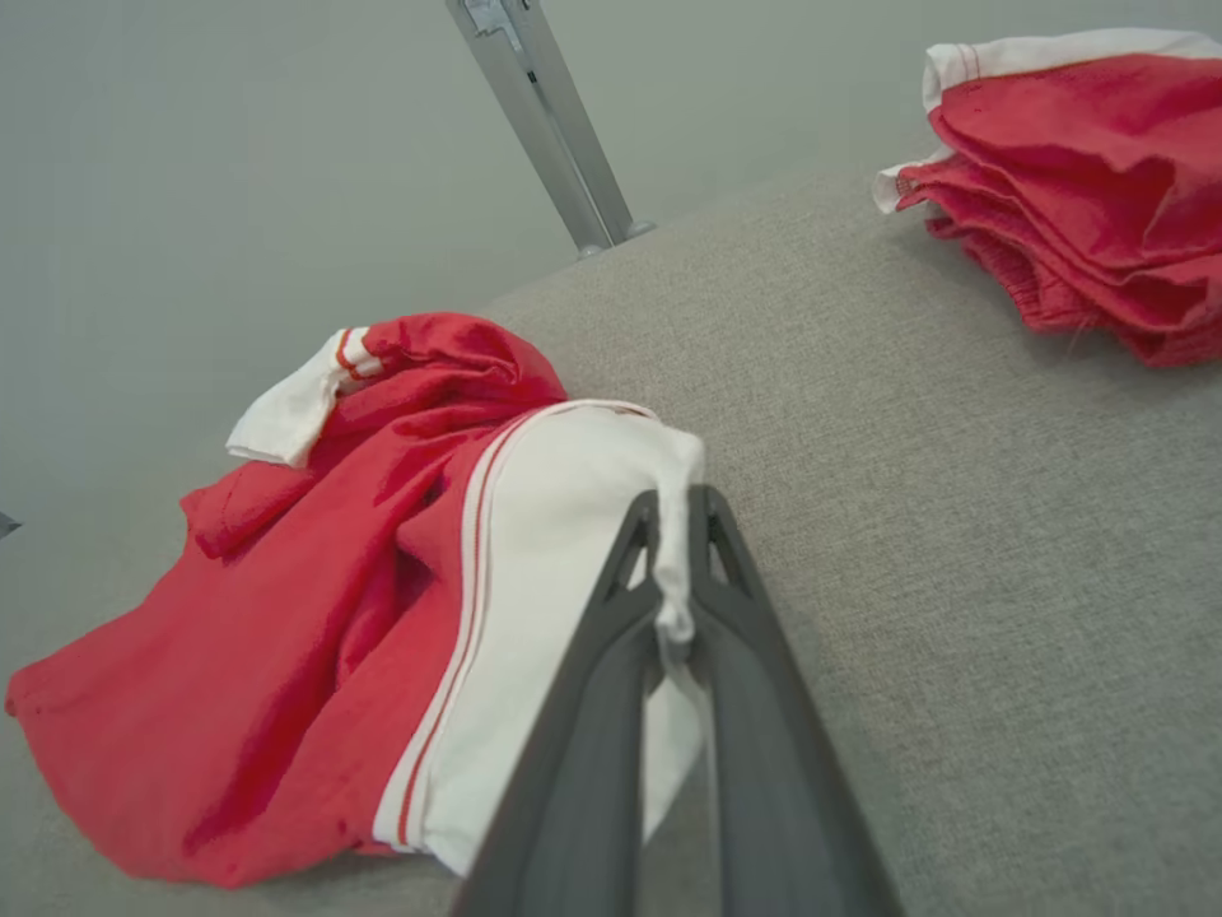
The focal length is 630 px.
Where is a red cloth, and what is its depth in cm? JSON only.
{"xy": [223, 715], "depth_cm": 20.4}
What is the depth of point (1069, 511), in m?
0.178
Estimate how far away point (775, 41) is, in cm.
61.2
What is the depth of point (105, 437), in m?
0.825
